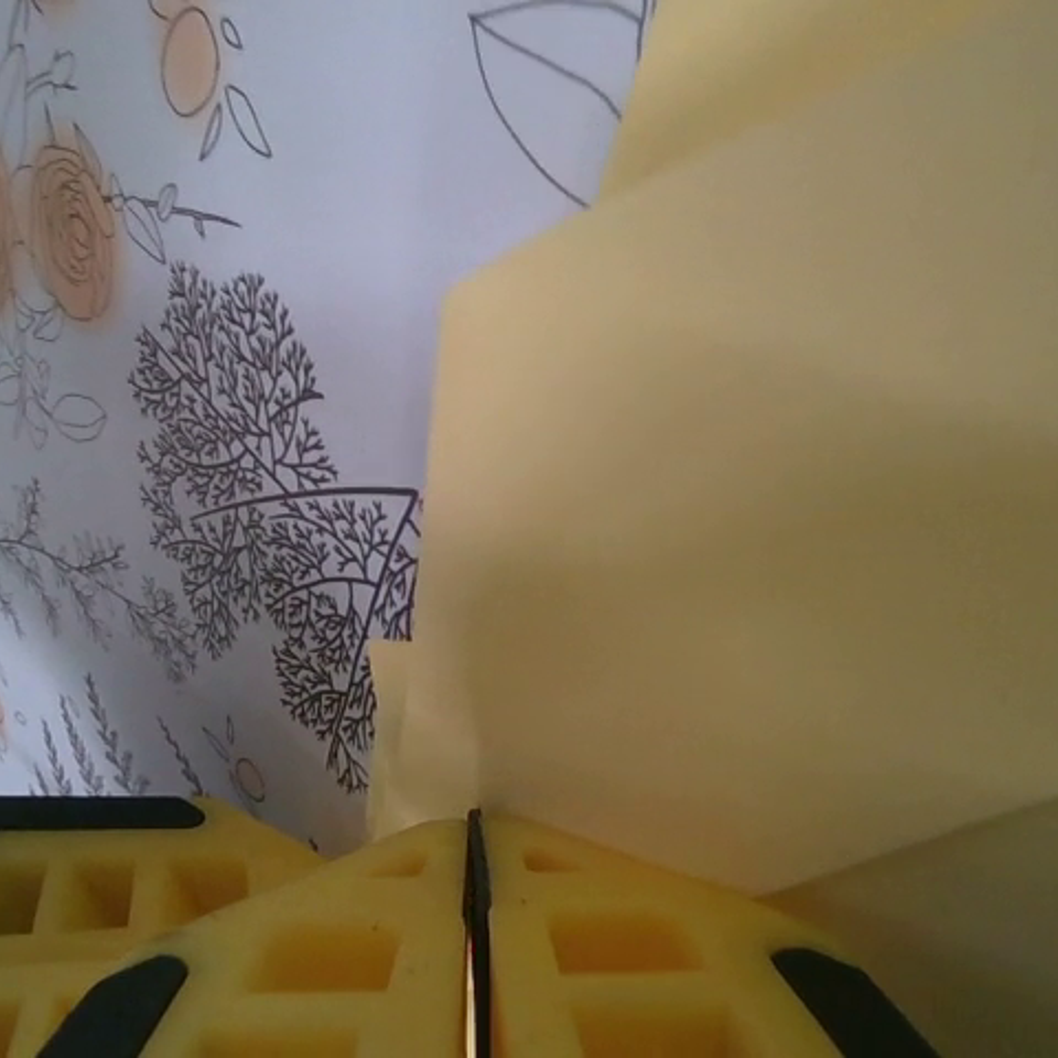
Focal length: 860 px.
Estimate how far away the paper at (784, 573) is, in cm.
6.5
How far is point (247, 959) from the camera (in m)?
0.062
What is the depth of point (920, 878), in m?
0.064
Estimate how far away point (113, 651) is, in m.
0.163
